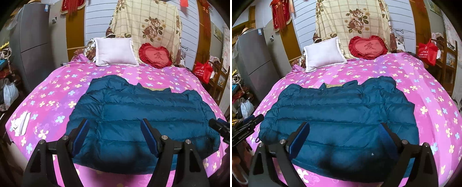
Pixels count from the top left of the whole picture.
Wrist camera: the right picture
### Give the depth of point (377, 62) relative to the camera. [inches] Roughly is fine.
about 26 inches

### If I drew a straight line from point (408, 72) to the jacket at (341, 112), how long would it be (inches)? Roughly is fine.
about 22 inches

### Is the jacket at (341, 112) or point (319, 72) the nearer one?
the jacket at (341, 112)

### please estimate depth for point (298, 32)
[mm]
about 945 millimetres

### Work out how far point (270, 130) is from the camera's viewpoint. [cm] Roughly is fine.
about 22 centimetres

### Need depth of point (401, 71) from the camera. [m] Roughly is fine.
about 0.49 metres

